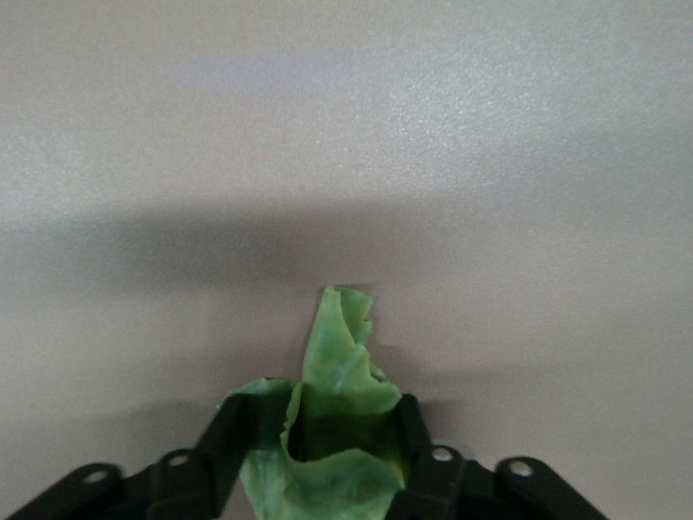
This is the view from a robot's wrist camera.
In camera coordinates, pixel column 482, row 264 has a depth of 6 in.
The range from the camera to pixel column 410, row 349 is 6 in.
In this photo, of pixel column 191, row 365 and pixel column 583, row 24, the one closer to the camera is pixel column 583, row 24.
